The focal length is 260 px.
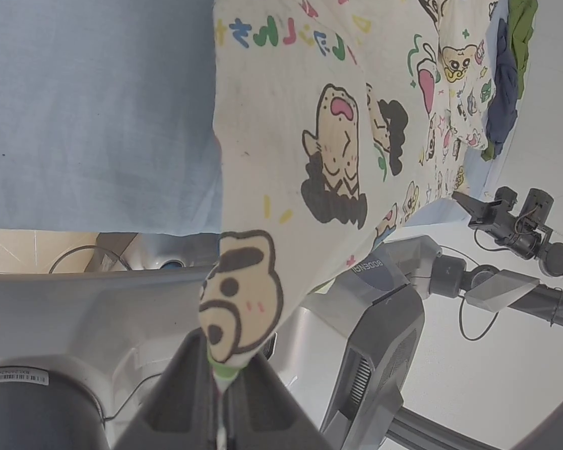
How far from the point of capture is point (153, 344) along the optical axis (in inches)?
5.77

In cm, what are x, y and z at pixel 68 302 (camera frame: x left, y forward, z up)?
(11.8, 11.6, -4.9)

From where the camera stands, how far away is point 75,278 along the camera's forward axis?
5.09 inches

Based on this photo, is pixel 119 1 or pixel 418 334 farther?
pixel 418 334

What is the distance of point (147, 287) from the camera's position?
155 millimetres

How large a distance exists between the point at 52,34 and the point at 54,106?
0.096 ft

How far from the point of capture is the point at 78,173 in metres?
0.091

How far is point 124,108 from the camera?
9.2 centimetres

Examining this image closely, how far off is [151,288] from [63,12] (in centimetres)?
16.0

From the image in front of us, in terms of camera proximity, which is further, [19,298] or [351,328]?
[351,328]

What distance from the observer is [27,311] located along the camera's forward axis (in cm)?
9.7

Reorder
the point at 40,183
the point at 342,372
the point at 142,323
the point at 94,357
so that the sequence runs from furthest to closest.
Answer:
the point at 342,372, the point at 142,323, the point at 94,357, the point at 40,183

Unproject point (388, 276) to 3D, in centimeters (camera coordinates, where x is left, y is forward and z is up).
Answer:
(-13.3, 32.4, -6.4)

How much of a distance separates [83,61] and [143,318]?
146mm

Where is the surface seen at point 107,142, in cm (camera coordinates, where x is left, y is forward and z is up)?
(7.5, 9.4, 3.6)

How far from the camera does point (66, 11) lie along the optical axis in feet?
0.184

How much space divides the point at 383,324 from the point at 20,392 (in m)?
0.280

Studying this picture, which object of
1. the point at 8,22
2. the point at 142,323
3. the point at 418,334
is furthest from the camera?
the point at 418,334

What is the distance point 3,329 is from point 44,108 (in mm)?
115

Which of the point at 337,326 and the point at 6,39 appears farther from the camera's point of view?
the point at 337,326

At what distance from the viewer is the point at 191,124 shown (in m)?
0.116

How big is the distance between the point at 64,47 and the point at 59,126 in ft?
0.108

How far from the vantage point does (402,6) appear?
145 millimetres
